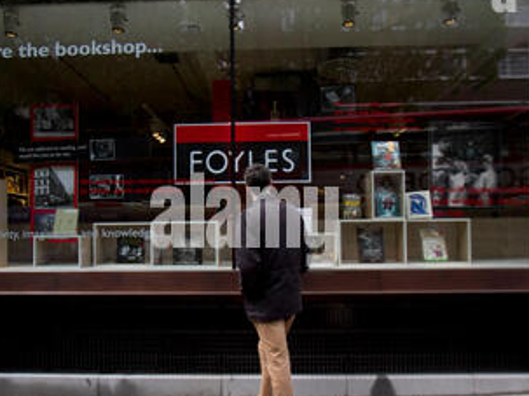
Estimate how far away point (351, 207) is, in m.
4.92
